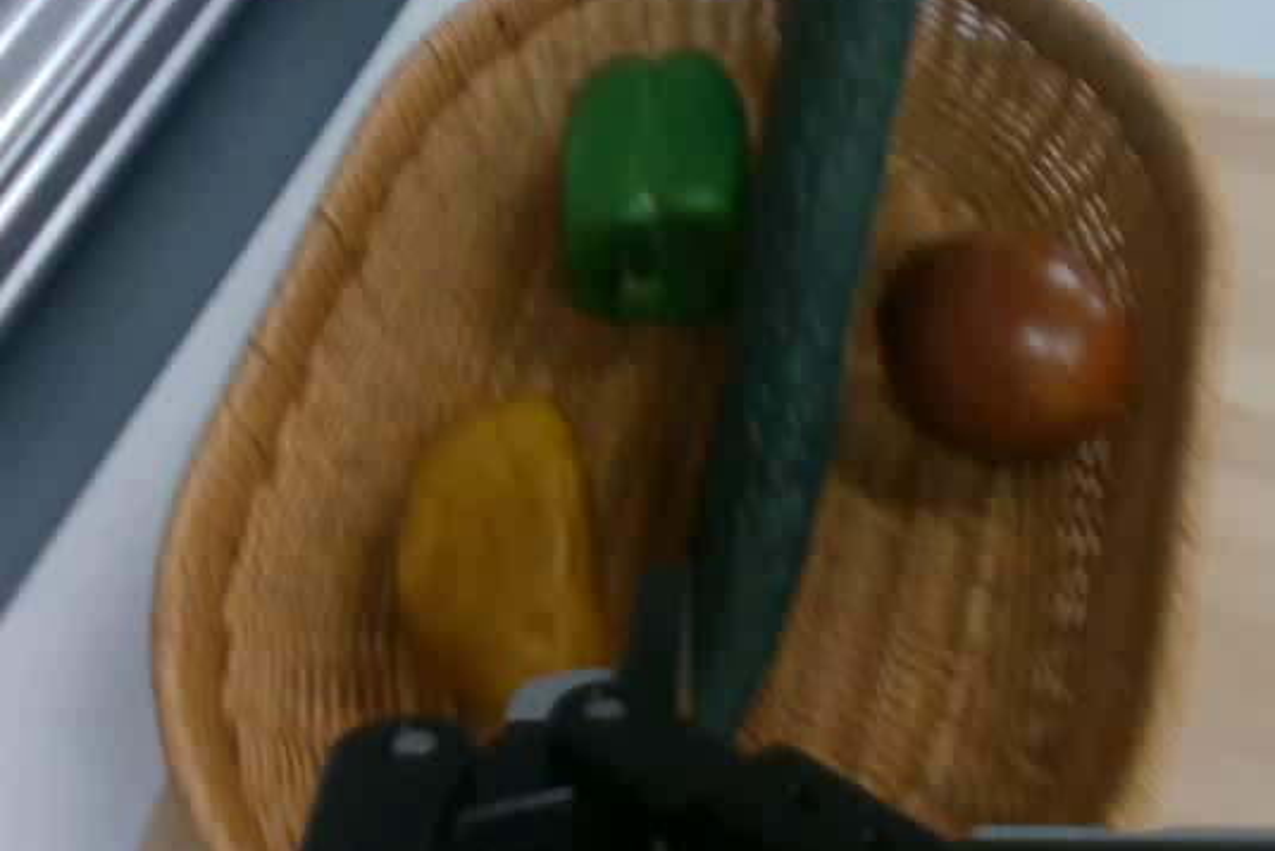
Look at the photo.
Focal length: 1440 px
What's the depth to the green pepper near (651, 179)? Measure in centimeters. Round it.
~43 cm
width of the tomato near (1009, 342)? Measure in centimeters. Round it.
~7 cm
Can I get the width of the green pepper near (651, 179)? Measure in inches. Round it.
~2 in
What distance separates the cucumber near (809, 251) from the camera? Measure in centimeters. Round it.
~41 cm
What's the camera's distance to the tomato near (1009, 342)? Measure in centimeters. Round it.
~41 cm
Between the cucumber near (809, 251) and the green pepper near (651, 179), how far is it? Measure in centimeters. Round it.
~6 cm
